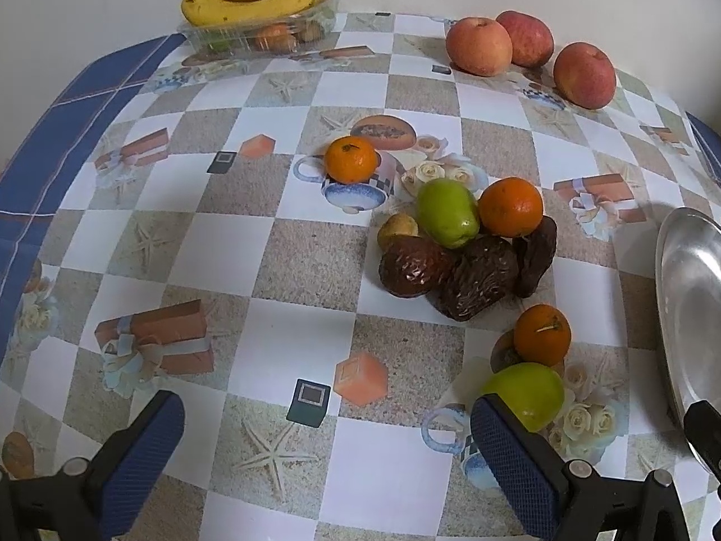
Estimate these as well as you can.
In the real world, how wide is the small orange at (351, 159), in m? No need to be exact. 0.04m.
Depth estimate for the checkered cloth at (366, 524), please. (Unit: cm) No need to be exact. 16cm.
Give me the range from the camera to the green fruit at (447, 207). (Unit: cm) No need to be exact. 19cm.
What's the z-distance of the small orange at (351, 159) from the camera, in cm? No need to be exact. 22cm.
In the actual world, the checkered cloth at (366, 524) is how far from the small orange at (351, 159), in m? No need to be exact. 0.23m.
